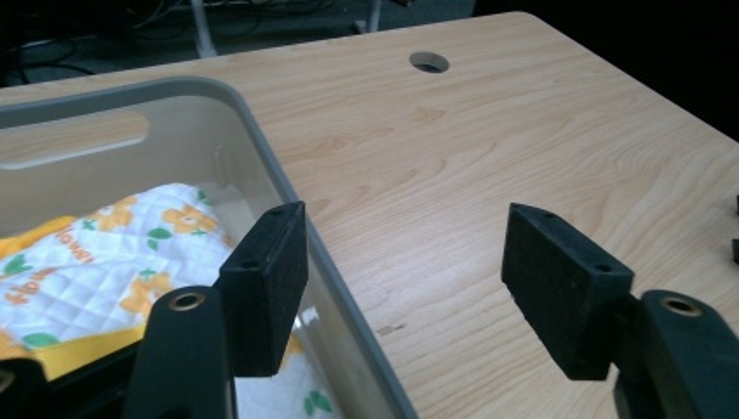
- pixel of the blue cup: not found
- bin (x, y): [262, 149]
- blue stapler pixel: no blue stapler visible
